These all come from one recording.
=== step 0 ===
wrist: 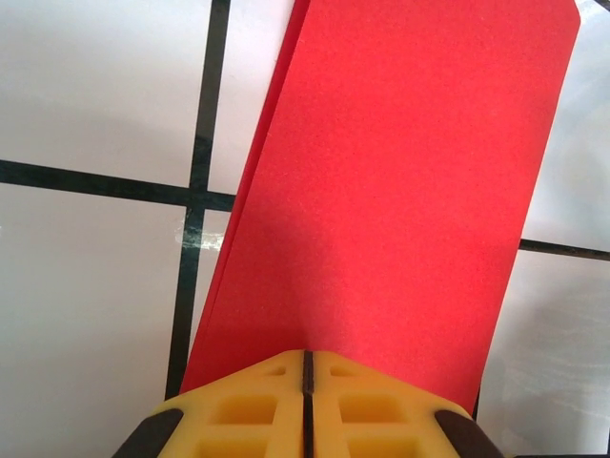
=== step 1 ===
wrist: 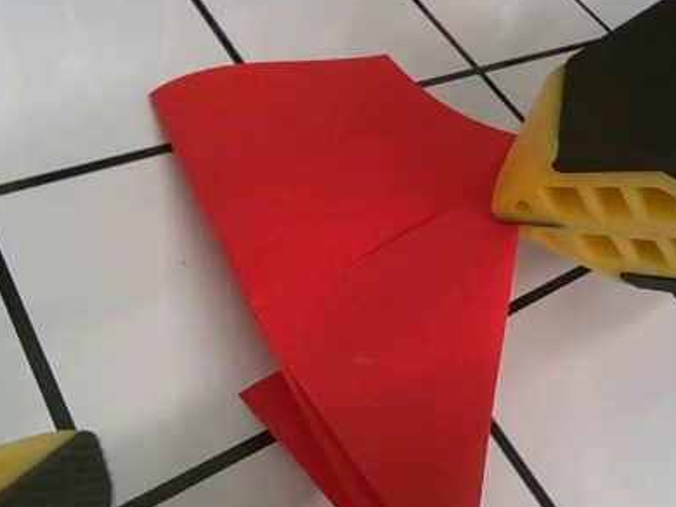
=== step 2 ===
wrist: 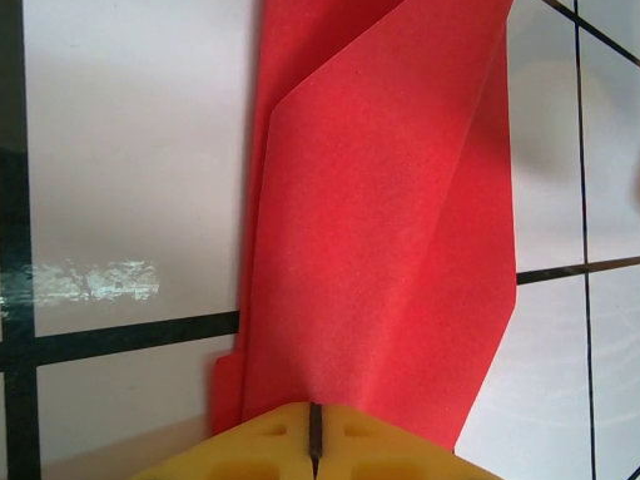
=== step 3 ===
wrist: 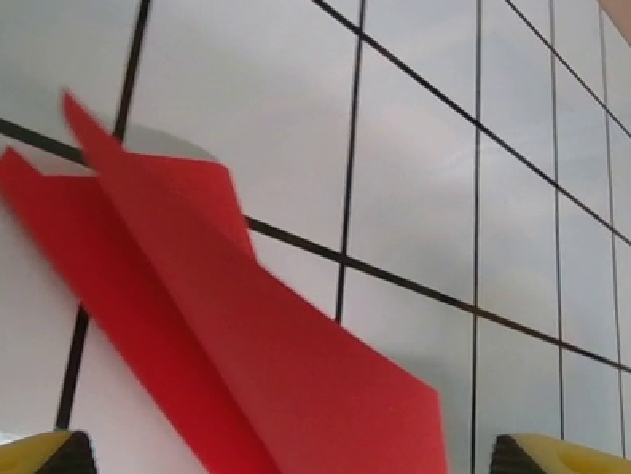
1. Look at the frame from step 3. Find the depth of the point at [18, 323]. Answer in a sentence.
The point at [18, 323] is at a depth of 0.148 m.
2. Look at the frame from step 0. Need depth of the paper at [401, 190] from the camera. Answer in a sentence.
The paper at [401, 190] appears at a camera distance of 0.103 m.
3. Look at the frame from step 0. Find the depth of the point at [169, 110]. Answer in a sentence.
The estimated depth of the point at [169, 110] from the camera is 0.078 m.
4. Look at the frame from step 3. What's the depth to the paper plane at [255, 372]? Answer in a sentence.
The range from the camera to the paper plane at [255, 372] is 0.148 m.
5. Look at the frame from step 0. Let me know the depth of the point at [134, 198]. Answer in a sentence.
The point at [134, 198] appears at a camera distance of 0.076 m.
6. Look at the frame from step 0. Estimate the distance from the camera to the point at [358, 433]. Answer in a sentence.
The point at [358, 433] has a depth from the camera of 0.058 m.
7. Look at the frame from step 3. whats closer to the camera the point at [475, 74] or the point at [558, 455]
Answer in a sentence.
Comparing how far the point at [475, 74] and the point at [558, 455] are from the camera, the nearer is the point at [558, 455].
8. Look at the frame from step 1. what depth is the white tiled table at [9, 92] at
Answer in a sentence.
The camera is separated from the white tiled table at [9, 92] by 0.227 m.
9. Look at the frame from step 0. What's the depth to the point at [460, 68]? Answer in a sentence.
From the lens, the point at [460, 68] is about 0.111 m away.
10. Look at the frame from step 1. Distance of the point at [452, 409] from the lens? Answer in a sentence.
The camera's distance to the point at [452, 409] comes out to 0.171 m.
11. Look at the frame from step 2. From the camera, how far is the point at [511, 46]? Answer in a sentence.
The z-distance from the camera to the point at [511, 46] is 0.163 m.
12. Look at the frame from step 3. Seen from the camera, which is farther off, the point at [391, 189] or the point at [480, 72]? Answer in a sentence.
Depth comparison of the point at [391, 189] and the point at [480, 72]: the farther is the point at [480, 72].
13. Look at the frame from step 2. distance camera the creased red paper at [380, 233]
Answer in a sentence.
The camera depth at the creased red paper at [380, 233] is 0.097 m.
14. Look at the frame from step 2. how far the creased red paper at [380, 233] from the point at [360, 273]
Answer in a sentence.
The distance separating the creased red paper at [380, 233] and the point at [360, 273] is roughly 0.009 m.
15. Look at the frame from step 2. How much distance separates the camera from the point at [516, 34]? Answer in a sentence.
The point at [516, 34] has a depth from the camera of 0.166 m.
